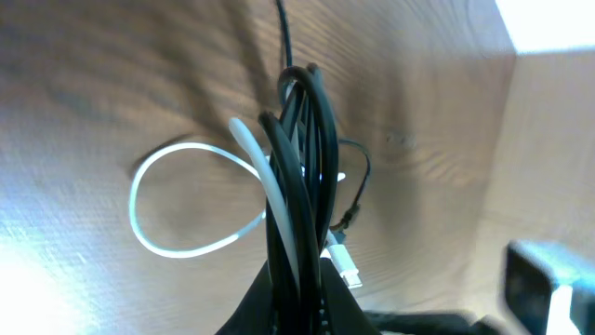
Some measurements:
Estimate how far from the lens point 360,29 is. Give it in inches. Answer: It's about 11.5 in away.
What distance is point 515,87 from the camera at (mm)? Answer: Point 515,87 sits about 728 mm away.
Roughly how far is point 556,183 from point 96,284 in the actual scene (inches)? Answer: Approximately 33.5 in.
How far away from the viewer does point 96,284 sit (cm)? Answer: Around 16.6 cm.
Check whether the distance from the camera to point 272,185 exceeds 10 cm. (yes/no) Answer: No
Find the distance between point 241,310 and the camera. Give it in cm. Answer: Estimated at 6.3 cm.
